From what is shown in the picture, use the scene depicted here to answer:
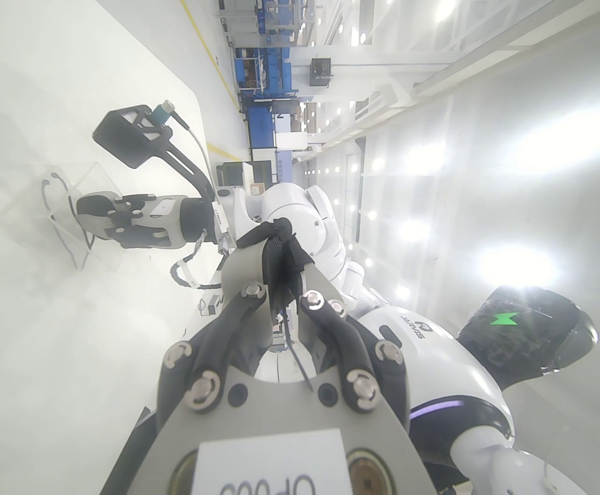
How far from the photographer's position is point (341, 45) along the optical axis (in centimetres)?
411.8

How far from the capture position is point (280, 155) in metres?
5.863

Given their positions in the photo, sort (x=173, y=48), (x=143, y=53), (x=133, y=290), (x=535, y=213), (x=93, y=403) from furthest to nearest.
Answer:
(x=535, y=213) → (x=173, y=48) → (x=143, y=53) → (x=133, y=290) → (x=93, y=403)

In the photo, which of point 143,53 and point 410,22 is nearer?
point 143,53

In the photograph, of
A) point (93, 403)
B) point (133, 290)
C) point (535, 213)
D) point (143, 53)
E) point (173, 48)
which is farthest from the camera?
point (535, 213)

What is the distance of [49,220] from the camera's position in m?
0.225

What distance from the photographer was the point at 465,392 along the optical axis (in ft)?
1.219

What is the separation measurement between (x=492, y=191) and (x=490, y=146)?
743mm

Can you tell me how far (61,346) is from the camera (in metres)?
0.226

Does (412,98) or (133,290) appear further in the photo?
(412,98)

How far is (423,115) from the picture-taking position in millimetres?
4390

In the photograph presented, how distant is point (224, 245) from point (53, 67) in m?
0.287

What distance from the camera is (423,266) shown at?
179.90 inches

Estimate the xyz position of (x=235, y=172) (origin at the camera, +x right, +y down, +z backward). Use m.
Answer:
(-0.652, -0.906, -2.561)

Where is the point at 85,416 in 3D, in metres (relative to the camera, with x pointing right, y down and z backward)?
(-0.240, 0.202, -0.247)

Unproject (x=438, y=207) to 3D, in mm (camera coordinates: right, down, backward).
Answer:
(3025, -769, -4215)

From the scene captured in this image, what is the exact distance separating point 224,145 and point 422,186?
4100mm

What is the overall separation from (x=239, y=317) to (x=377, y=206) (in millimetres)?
6120

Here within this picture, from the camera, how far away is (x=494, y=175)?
3.405 m

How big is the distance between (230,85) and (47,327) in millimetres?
5259

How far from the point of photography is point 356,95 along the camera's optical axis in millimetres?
4684

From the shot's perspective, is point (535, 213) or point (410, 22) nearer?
point (535, 213)

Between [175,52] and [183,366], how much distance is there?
291.6 cm
